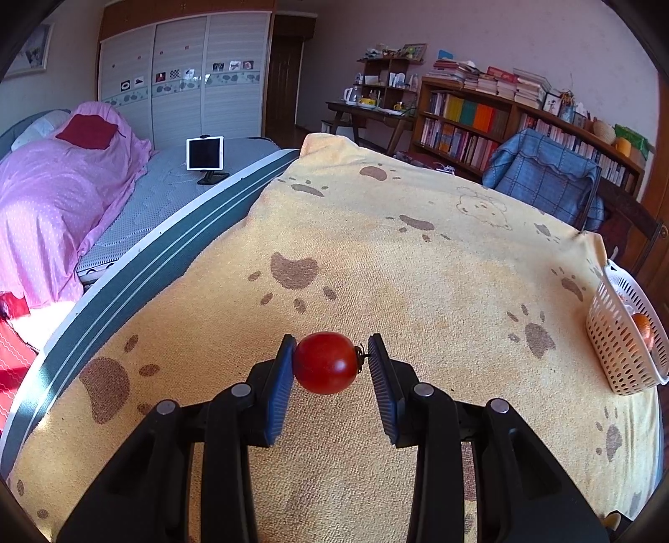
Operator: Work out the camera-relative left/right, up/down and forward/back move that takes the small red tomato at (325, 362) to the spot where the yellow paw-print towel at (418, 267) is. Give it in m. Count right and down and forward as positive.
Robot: [0.082, -0.043, 0.124]
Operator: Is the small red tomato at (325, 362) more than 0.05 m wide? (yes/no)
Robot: no
